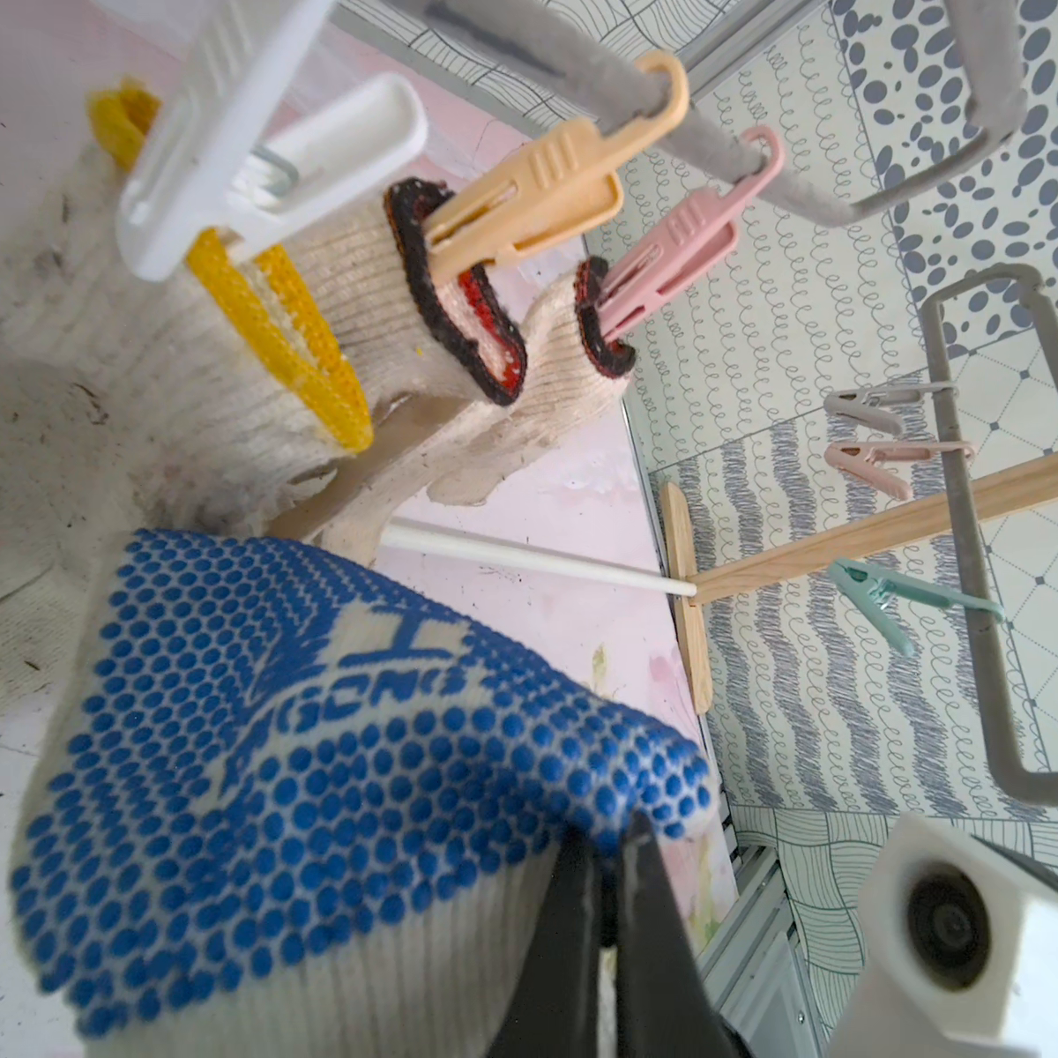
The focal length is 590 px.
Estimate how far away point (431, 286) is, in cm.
14.7
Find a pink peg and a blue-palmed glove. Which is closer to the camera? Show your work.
Pink peg: at (679, 248), depth ≈ 17.7 cm
Blue-palmed glove: at (320, 778), depth ≈ 9.0 cm
Comparison: 9.0 < 17.7
Answer: blue-palmed glove
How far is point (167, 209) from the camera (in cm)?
9.9
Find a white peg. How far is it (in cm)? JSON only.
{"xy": [231, 156], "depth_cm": 9.6}
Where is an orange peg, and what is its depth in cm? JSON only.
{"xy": [532, 202], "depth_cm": 13.6}
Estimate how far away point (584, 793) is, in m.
0.086
